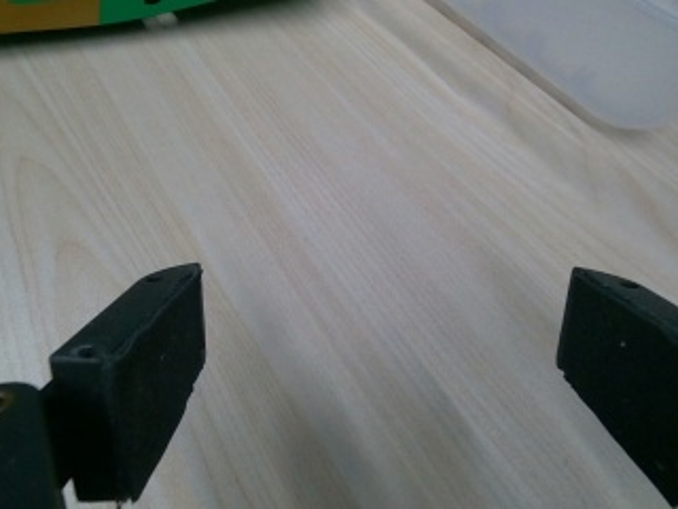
What's the distance from my viewpoint to the surface at (378, 397)? approximately 13.3 centimeters
Next, the distance between the surface at (225, 431) and the surface at (166, 47). approximately 16.6 centimeters
Tell me how far into the scene the surface at (295, 158) sits, measured from the camera. approximately 17.4 centimeters
In the actual world, the surface at (528, 96) is how far from the surface at (66, 177)? approximately 18.6 centimeters
Checking: how far is the surface at (414, 238) from my camera right now? approximately 15.9 centimeters
which is deeper the surface at (225, 431) or the surface at (166, 47) the surface at (166, 47)
Would the surface at (66, 177) be more than 40 centimeters from the camera in this shot? Write 1 for yes and 0 for no. 0
Straight-line distance, the surface at (295, 158) to the surface at (378, 397)? approximately 9.2 centimeters
